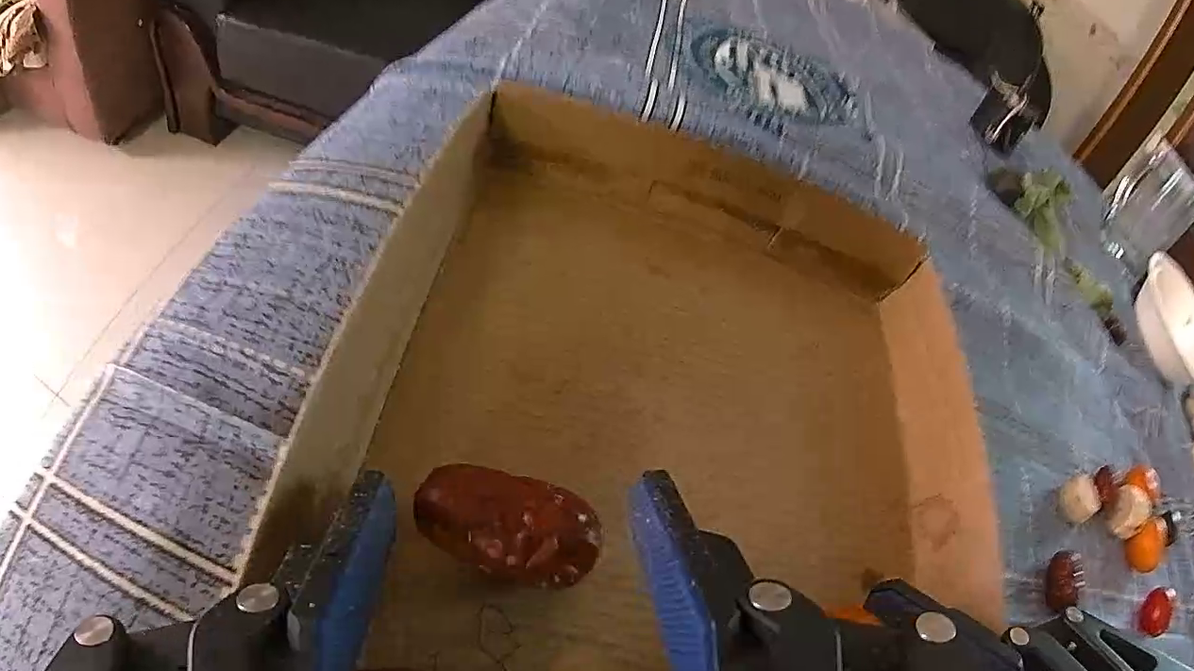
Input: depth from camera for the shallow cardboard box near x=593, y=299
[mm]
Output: 194 millimeters
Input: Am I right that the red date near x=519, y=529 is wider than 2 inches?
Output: no
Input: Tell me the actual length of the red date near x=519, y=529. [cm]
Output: 4.3 centimeters
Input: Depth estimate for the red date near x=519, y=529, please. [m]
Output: 0.120 meters
